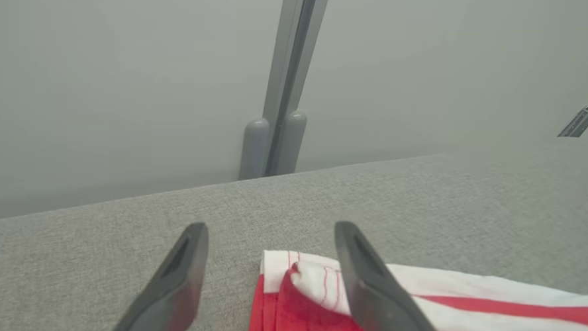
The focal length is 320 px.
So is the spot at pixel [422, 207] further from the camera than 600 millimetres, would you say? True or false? False
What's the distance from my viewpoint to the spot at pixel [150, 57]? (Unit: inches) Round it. 15 inches
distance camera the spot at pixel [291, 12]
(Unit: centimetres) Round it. 42 centimetres
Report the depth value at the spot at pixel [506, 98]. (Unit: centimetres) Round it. 77 centimetres
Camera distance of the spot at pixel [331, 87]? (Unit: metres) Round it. 0.53 metres
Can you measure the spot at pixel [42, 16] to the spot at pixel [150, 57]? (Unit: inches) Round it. 4 inches
